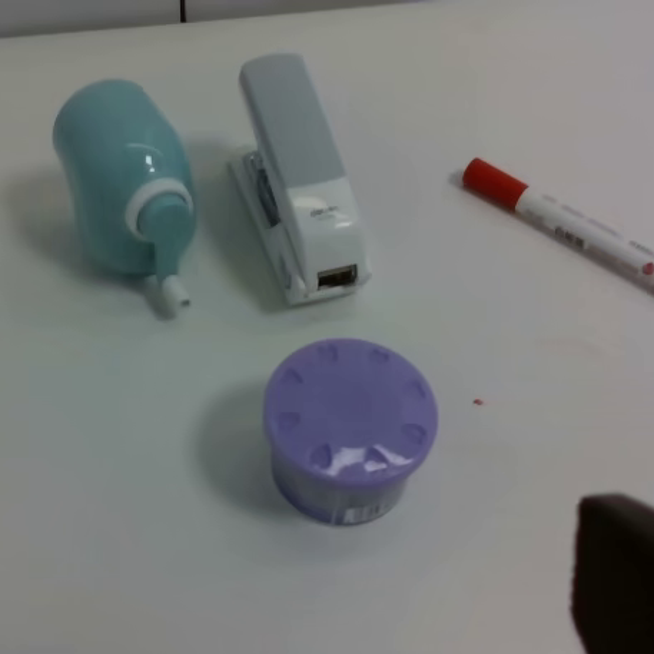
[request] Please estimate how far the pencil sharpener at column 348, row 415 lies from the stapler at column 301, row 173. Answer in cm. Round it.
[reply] about 14 centimeters
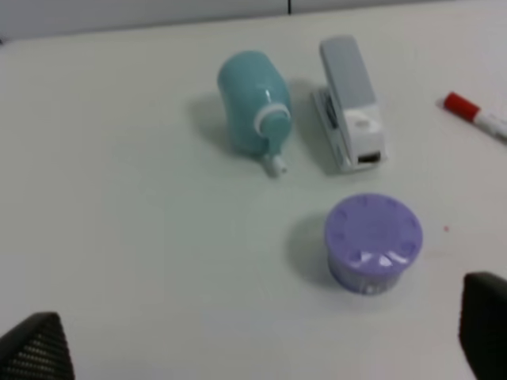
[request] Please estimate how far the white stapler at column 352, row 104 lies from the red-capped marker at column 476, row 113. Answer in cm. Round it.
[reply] about 15 centimeters
